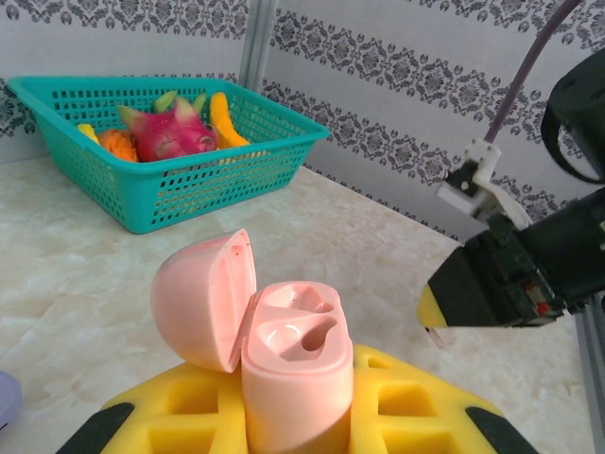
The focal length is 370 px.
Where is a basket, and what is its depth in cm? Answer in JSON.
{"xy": [190, 188], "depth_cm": 42.0}
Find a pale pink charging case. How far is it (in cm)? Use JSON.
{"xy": [297, 364], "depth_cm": 6.1}
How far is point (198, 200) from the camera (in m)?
0.448
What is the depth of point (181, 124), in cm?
46.1
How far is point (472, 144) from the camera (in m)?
0.278
